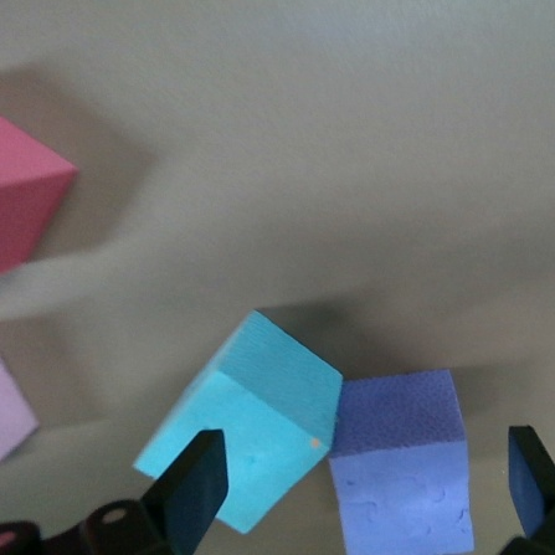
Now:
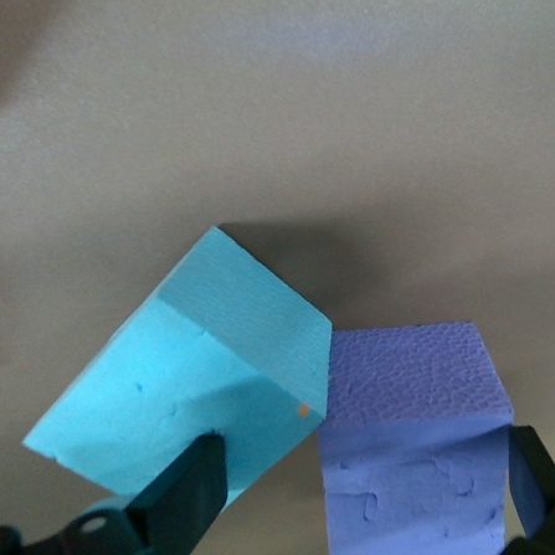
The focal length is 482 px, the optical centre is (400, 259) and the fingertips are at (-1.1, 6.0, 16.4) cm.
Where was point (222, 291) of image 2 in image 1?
[259, 359]
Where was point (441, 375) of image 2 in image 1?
[418, 414]
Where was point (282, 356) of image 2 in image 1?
[301, 405]
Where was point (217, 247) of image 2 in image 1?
[256, 326]
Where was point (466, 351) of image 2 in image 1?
[439, 394]
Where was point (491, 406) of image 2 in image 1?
[450, 436]
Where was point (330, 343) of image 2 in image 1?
[340, 392]
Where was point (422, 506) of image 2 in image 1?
[409, 510]
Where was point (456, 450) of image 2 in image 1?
[429, 469]
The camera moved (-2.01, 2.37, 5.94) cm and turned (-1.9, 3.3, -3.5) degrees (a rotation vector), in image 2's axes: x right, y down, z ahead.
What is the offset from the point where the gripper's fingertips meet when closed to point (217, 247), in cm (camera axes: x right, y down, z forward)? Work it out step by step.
Same point in image 1: (256, 326)
Lens distortion: small
Without the rotation = (256, 326) rotated by (1.9, -3.3, 3.5) degrees = (222, 301)
Disparity in y = 301 - 247 = 54 px
Pixels from centre = 301 - 259 = 42 px
Depth = (focal length · move down - pixels from centre · move ahead) / disparity = (482 · 2.37 - 42 · 5.94) / 54 = (1142.34 - 249.48) / 54 = 892.86 / 54 = 16.5 cm
Right of the camera = (x - centre x) · depth / focal length = (217 - 400) · 16.5 / 482 = -6.3 cm
Down from the camera = (y - centre y) · depth / focal length = (247 - 259) · 16.5 / 482 = -0.4 cm
From the fingertips = (right, down, depth) - fingertips = (-6.3, -0.4, 16.5) - (-1.1, 6.0, 16.4) = (-5.2, -6.4, 0.1) cm
Would the fingertips close on that exact spot? no
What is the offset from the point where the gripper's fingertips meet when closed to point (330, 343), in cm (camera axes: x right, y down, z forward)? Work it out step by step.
Same point in image 1: (340, 392)
Lens distortion: small
Without the rotation = (340, 392) rotated by (1.9, -3.3, 3.5) degrees = (305, 371)
Disparity in y = 371 - 343 = 28 px
Pixels from centre = 371 - 259 = 112 px
Depth = (focal length · move down - pixels from centre · move ahead) / disparity = (482 · 2.37 - 112 · 5.94) / 28 = (1142.34 - 665.28) / 28 = 477.06 / 28 = 17.0 cm
Right of the camera = (x - centre x) · depth / focal length = (330 - 400) · 17.0 / 482 = -2.5 cm
Down from the camera = (y - centre y) · depth / focal length = (343 - 259) · 17.0 / 482 = 3.0 cm
From the fingertips = (right, down, depth) - fingertips = (-2.5, 3.0, 17.0) - (-1.1, 6.0, 16.4) = (-1.4, -3.0, 0.6) cm
Would the fingertips close on that exact spot? no
